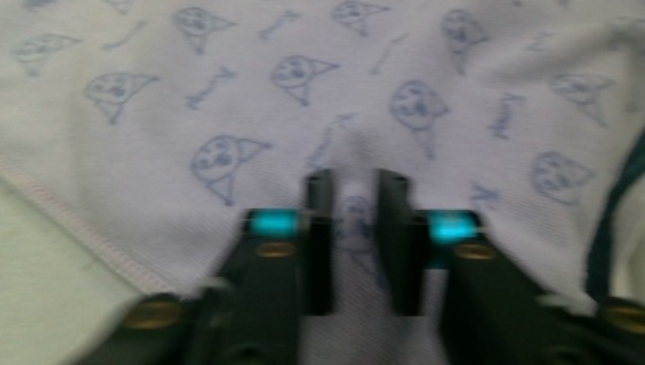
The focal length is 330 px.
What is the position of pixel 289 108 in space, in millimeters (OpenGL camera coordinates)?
(-14, 31, -140)

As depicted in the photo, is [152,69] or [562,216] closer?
[562,216]

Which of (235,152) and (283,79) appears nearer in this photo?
(235,152)

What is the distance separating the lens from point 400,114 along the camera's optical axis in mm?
135

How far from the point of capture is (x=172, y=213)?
97mm

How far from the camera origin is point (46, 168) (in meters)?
0.106

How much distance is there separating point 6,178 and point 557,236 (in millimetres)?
186

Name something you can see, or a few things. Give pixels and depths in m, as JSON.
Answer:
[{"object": "cloth", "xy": [355, 221], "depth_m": 0.106}]

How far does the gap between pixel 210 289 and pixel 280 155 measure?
6.8 centimetres

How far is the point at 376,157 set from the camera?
0.122 metres

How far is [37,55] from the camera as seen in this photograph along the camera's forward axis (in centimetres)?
15.2

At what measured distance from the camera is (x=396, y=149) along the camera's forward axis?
12.4 centimetres

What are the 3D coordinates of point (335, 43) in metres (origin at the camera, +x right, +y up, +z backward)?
(0.006, 0.071, -0.168)

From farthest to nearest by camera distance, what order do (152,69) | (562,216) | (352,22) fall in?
(352,22) > (152,69) > (562,216)

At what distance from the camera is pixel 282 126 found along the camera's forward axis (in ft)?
0.435

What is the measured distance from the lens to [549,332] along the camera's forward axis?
0.051m

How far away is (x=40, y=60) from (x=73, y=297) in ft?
0.382

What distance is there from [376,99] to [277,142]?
0.047m
